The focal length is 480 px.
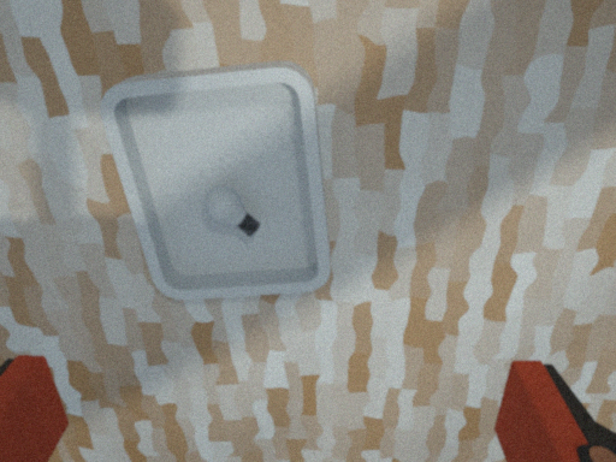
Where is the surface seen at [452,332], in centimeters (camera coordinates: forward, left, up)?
(36.0, -10.9, -7.6)

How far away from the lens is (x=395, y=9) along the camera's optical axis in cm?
25.5

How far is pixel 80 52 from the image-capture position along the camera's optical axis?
0.272m

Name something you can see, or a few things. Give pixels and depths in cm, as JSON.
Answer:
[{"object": "tray", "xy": [232, 154], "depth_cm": 29.5}]

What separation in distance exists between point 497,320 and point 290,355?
158mm

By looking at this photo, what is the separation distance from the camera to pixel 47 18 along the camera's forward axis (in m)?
0.264

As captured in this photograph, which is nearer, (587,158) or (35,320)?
(587,158)

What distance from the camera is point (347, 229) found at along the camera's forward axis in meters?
0.321

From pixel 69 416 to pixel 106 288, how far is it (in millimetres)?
153

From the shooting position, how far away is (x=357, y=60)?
0.269 meters

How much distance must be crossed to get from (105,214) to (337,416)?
9.81 inches

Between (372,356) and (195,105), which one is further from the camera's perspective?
(372,356)

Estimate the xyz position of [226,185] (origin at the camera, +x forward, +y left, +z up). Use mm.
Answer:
(305, 52, 29)

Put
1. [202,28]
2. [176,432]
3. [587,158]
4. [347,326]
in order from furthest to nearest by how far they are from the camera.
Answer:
1. [176,432]
2. [347,326]
3. [587,158]
4. [202,28]

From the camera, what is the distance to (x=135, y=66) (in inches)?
10.82

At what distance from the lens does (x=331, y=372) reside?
1.261 ft

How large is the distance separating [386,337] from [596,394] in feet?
0.588

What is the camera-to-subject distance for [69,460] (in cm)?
45.2
